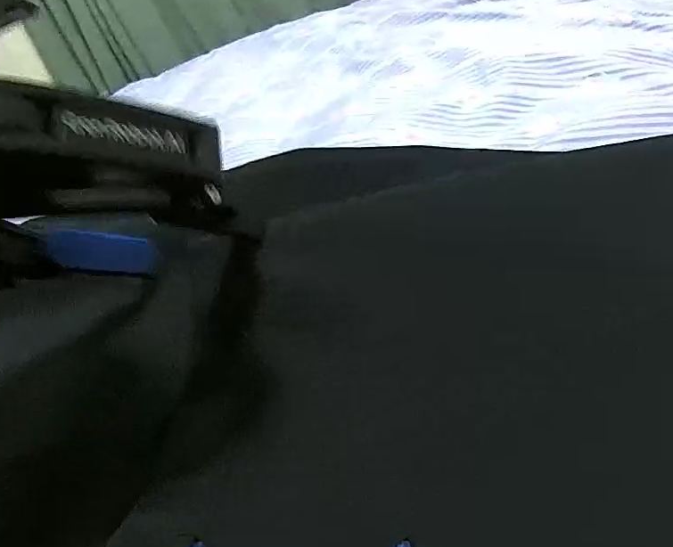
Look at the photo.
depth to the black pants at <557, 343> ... 13.4 centimetres
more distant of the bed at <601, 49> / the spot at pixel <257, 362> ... The bed at <601, 49>
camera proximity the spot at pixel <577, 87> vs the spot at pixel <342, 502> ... The spot at pixel <342, 502>
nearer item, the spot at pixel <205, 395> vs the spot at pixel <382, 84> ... The spot at pixel <205, 395>
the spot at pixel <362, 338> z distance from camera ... 15.6 centimetres
